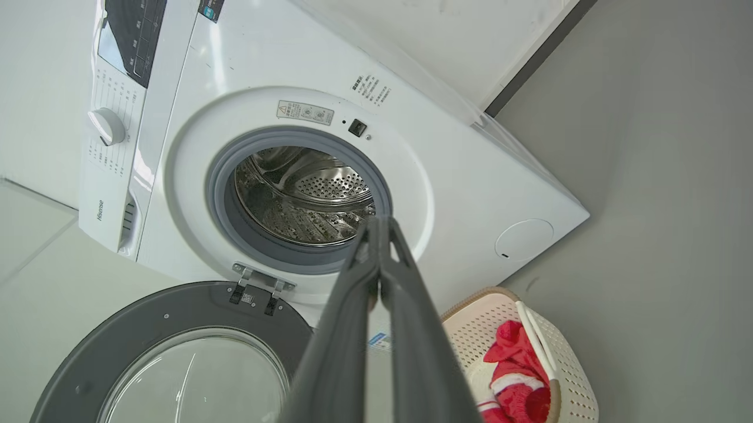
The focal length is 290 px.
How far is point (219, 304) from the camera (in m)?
0.57
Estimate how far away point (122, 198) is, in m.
0.52
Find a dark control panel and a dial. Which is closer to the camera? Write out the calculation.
Dark control panel: at (132, 35), depth ≈ 37.0 cm
Dial: at (109, 124), depth ≈ 42.7 cm
Depths: 37.0 < 42.7
Closer: dark control panel
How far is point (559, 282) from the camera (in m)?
0.57
